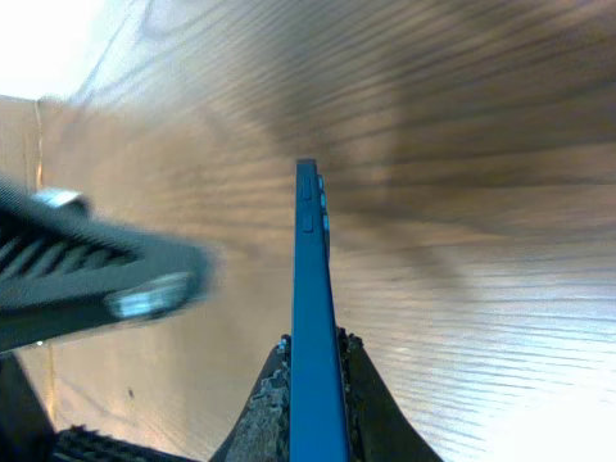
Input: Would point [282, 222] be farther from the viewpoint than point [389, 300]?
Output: yep
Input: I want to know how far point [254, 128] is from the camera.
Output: roughly 29.6 centimeters
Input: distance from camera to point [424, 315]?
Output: roughly 20.3 centimeters
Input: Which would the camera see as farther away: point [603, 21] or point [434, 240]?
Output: point [434, 240]
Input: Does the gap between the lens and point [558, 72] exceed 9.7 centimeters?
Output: yep
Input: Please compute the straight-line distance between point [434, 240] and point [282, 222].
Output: roughly 11.1 centimeters
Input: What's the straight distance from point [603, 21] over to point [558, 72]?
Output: roughly 2.0 centimeters
